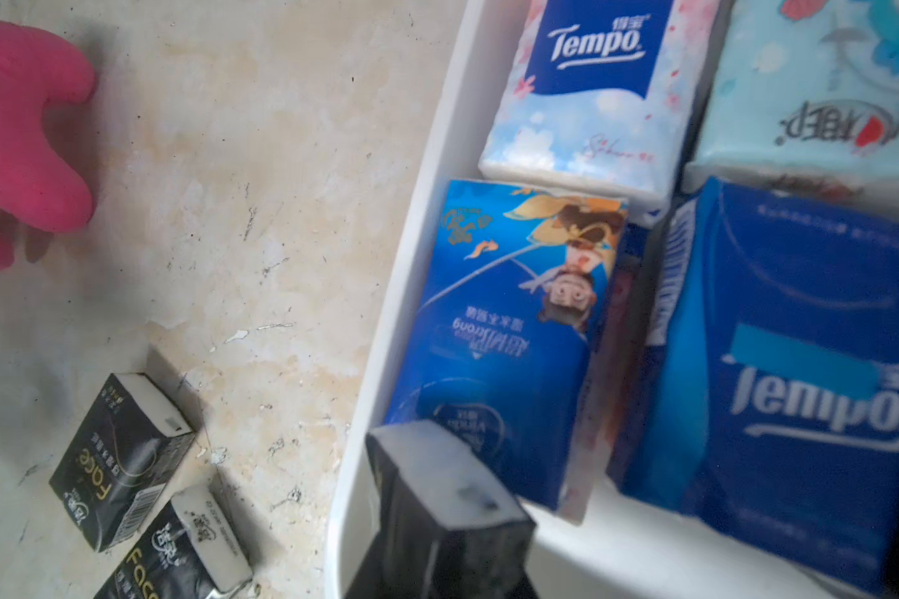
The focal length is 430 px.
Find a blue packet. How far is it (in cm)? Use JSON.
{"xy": [796, 321], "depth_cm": 9.1}
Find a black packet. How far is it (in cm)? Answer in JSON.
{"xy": [131, 442], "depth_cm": 19.2}
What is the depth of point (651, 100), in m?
0.107
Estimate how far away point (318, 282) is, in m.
0.202
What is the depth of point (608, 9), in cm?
11.4
